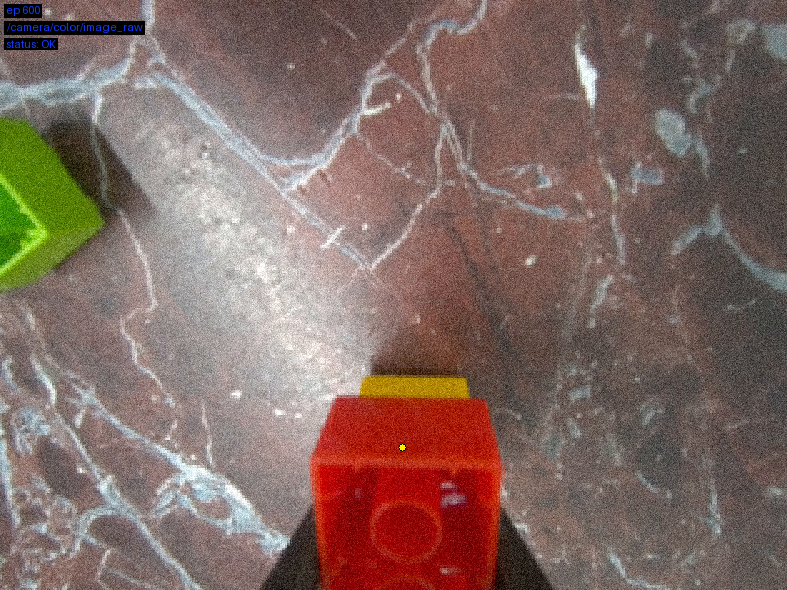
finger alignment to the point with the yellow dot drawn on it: 0.1 centimetres left / 3.5 centimetres up
